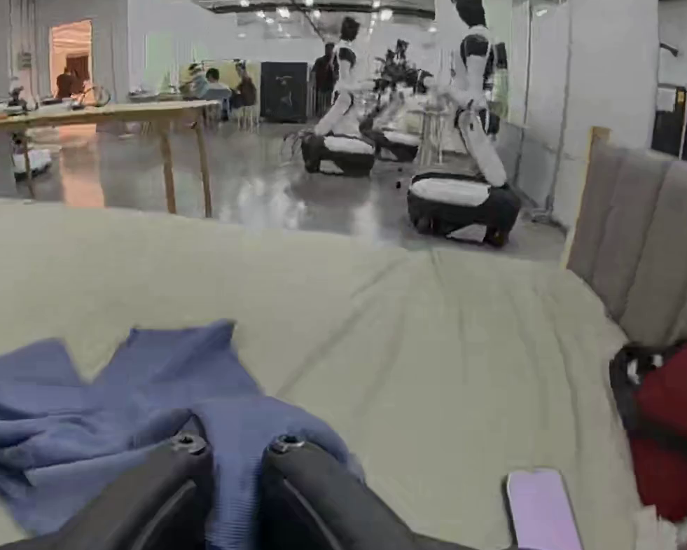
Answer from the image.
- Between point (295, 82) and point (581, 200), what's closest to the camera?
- Measured from the camera, the closer of point (295, 82) and point (581, 200) is point (581, 200).
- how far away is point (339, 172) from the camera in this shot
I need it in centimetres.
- Point (339, 172) is at a depth of 384.6 cm.
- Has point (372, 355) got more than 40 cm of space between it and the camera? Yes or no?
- yes
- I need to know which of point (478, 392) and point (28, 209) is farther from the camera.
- In terms of distance to the camera, between point (478, 392) and point (28, 209) the larger belongs to point (28, 209).
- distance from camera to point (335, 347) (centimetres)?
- Relative to the camera, point (335, 347) sits at a depth of 60.1 cm.
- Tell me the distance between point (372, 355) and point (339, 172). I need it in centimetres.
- Point (372, 355) and point (339, 172) sit about 344.2 cm from each other.
